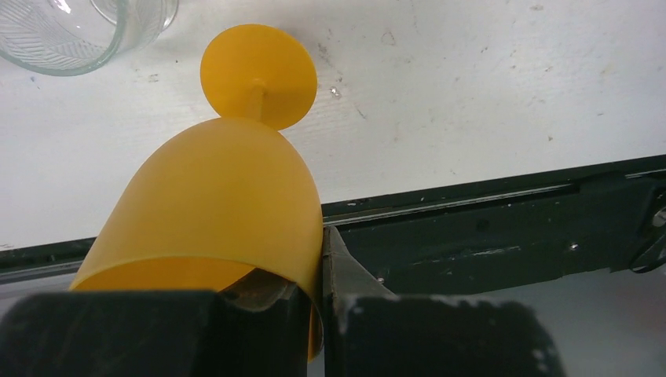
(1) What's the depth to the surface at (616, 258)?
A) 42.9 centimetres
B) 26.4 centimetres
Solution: A
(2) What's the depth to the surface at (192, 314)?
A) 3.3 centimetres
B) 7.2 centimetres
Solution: A
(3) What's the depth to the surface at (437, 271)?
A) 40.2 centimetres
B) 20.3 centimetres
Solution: A
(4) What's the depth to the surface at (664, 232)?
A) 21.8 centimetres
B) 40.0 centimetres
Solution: B
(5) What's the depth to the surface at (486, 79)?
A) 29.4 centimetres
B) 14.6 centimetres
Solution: A
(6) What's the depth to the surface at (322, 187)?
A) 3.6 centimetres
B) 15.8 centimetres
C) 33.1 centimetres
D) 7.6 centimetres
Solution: C
